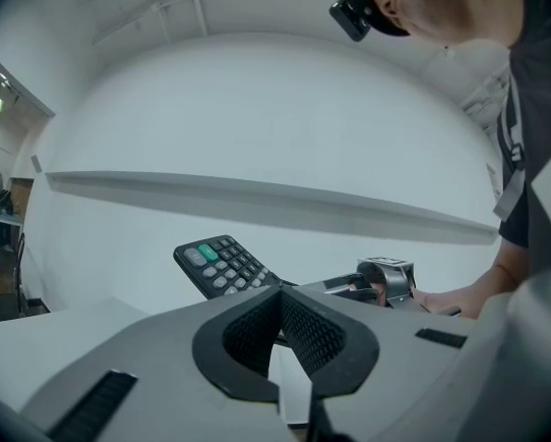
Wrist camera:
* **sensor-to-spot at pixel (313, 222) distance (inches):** 26.5
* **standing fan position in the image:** Not visible.
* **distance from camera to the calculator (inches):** 5.7
